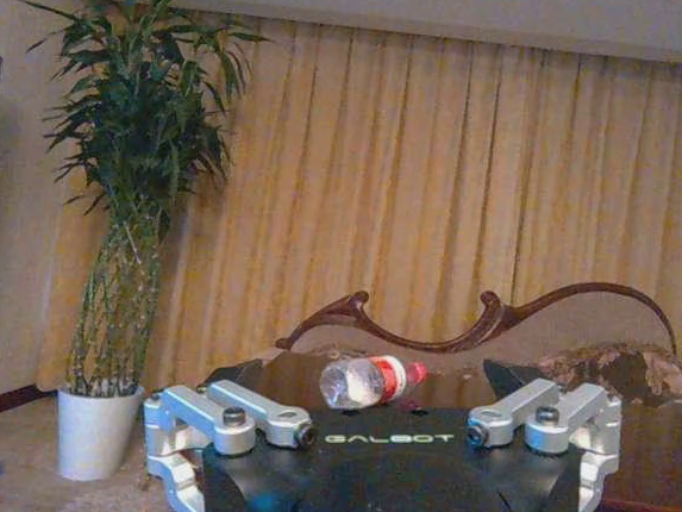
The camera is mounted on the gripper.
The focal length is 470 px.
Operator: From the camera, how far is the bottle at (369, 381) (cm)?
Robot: Around 59.3 cm.
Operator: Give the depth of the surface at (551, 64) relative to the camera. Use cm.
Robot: 257.0 cm, roughly.
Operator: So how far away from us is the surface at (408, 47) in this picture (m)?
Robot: I'd estimate 2.609 m.
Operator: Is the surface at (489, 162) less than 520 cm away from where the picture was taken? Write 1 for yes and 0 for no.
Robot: 1
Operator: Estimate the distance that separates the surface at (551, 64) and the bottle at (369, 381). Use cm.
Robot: It comes to 258.7 cm.
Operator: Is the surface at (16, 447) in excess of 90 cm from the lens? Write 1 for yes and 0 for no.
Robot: 1
